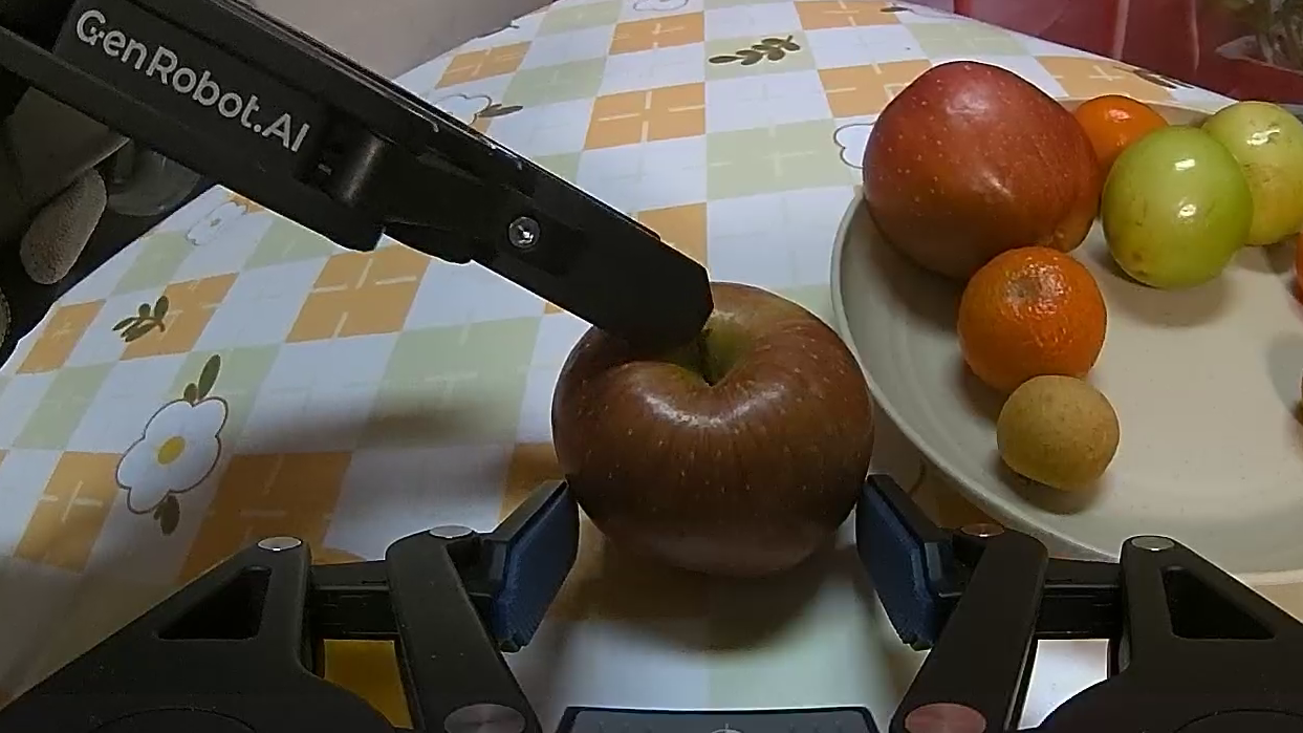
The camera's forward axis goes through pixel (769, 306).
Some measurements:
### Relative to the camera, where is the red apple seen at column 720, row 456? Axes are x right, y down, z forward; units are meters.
(0.000, 0.023, 0.124)

